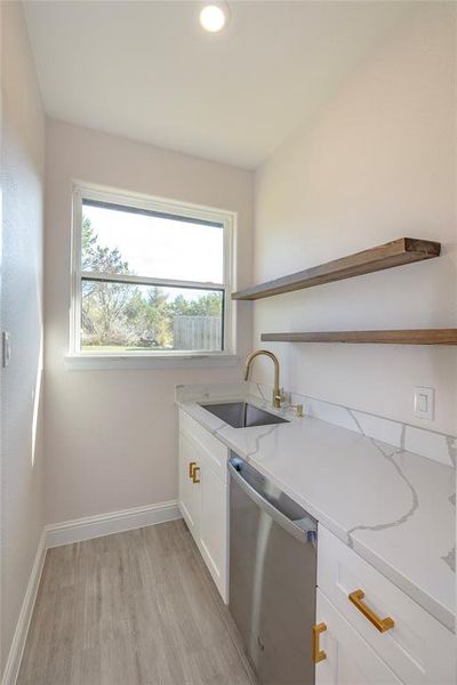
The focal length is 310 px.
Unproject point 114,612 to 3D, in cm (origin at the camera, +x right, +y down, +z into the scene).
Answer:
(-53, 125, 144)

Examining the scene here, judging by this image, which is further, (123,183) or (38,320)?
(123,183)

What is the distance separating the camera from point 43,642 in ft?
4.27

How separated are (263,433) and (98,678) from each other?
1094mm

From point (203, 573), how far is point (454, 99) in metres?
2.37

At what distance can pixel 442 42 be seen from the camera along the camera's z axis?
1124 millimetres

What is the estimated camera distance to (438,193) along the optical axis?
1132 mm

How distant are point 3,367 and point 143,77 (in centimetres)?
154

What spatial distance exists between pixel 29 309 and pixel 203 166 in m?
1.59

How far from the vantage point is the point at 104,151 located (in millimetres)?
1986

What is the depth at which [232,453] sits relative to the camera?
1.33m

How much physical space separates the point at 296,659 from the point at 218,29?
2.29 m

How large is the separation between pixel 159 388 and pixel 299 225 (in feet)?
4.58

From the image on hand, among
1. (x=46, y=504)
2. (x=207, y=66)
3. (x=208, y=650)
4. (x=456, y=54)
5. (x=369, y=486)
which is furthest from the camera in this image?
(x=46, y=504)

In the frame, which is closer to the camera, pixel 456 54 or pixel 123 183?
pixel 456 54

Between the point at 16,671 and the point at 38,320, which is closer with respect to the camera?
the point at 16,671

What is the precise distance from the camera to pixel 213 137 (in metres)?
2.02

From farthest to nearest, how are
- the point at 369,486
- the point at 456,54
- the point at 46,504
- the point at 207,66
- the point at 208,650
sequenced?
the point at 46,504 > the point at 207,66 > the point at 208,650 > the point at 456,54 > the point at 369,486

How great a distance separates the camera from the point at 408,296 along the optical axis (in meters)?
1.24

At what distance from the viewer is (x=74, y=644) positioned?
1.29 m

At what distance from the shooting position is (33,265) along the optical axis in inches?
59.7

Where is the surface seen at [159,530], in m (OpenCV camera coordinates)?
(-0.46, 1.24, 2.05)

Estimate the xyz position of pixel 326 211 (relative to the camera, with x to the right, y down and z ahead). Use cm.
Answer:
(52, -70, 167)
